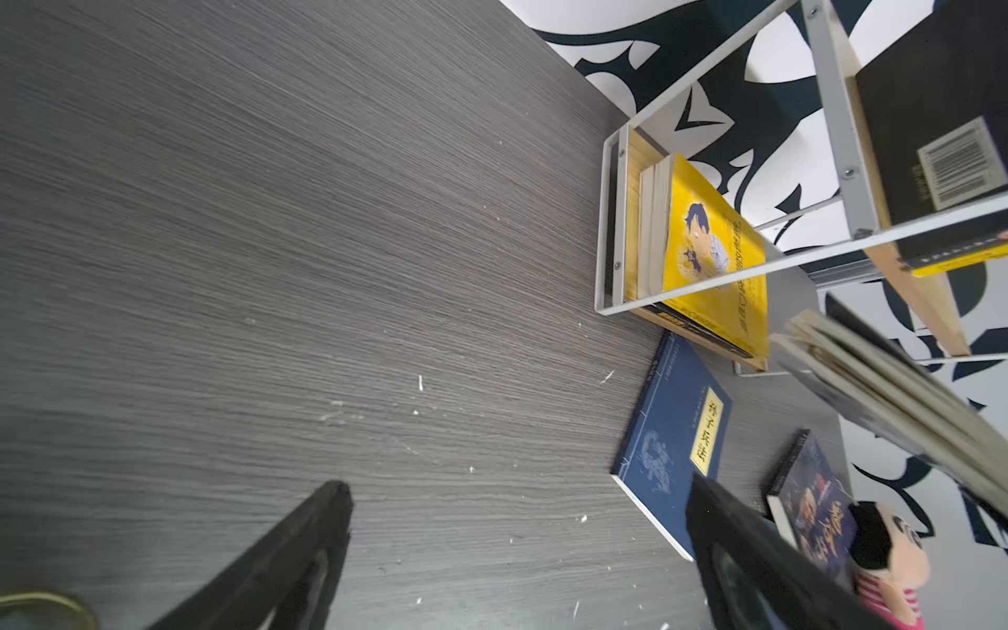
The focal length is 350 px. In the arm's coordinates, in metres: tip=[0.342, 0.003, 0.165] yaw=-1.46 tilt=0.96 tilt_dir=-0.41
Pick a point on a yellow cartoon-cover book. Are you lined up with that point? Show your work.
Yellow cartoon-cover book: pixel (715, 243)
Spot straight below the gripper: (372, 463)
Offset right in the picture ≈ 0.295 m
Offset up in the picture ≈ 0.183 m
Picture right, in the arm's axes = (cos(yaw), sin(yaw)) = (cos(-1.46), sin(-1.46)) = (0.111, -0.994)
Picture up, in the arm's axes = (-sin(yaw), cos(yaw)) = (0.994, 0.111)
Move = offset right × picture right + offset up × picture up = 0.295 × (0.111, -0.994) + 0.183 × (0.994, 0.111) = (0.215, -0.273) m
Goal = tip + move = (0.342, 0.003) + (0.215, -0.273) = (0.557, -0.270) m
Distance to move = √(0.215² + (-0.273)²) = 0.347 m
Lined up (within 0.02 m)? 0.347 ≥ 0.02, so no
